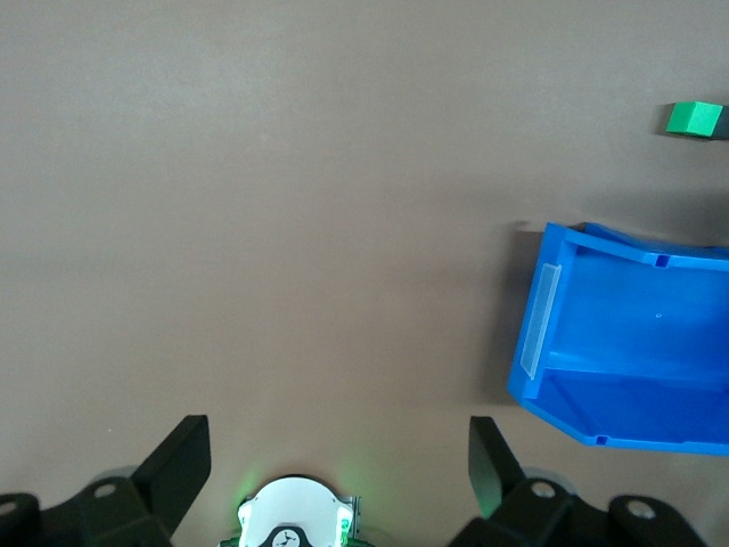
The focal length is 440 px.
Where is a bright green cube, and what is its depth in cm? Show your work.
Pixel: (695, 119)
Endpoints: (692, 134), (697, 102)
Apparent size = √((697 - 692)² + (134 - 102)²) = 32 px
Actual size ≈ 3.5 cm
Depth = focal length · actual size / apparent size = 440 · 3.5 / 32 = 48.1 cm
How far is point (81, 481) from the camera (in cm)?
70.6
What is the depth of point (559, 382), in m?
0.63
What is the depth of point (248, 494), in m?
0.72
